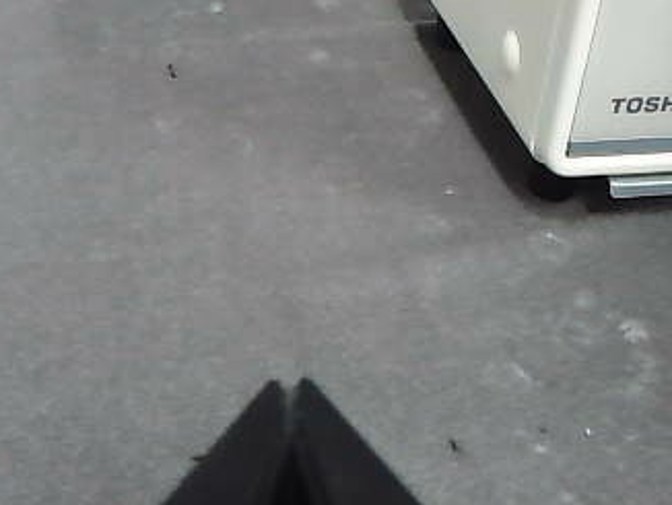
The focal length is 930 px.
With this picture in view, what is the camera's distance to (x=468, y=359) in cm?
30.9

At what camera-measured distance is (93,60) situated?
465mm

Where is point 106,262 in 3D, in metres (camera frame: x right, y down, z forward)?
(-0.083, 0.004, 0.337)

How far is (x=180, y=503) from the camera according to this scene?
0.301 feet

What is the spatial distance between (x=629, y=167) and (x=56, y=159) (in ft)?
0.756

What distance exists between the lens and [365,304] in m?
0.328

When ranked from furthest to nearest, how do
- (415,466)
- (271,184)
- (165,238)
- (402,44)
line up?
1. (402,44)
2. (271,184)
3. (165,238)
4. (415,466)

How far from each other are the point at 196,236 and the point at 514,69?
13.9cm

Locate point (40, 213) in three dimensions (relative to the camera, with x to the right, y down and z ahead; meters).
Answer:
(-0.115, -0.015, 0.359)

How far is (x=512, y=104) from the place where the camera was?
1.212 ft

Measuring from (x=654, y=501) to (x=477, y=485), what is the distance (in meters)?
0.048

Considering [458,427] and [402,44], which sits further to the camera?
[402,44]

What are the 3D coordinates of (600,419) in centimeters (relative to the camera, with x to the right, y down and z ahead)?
(8.0, 5.0, 29.2)

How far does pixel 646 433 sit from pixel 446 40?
10.93 inches

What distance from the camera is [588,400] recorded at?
11.73 inches

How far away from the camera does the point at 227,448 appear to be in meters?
0.103

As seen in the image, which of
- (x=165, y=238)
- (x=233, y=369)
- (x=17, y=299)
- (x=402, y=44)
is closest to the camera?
(x=233, y=369)

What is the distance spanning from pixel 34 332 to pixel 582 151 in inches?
8.05

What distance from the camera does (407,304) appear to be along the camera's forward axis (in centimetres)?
32.9

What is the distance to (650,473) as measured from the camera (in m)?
0.277

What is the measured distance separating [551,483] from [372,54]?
10.91 inches

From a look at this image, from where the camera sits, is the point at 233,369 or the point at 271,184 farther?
the point at 271,184

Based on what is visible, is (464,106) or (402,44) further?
(402,44)
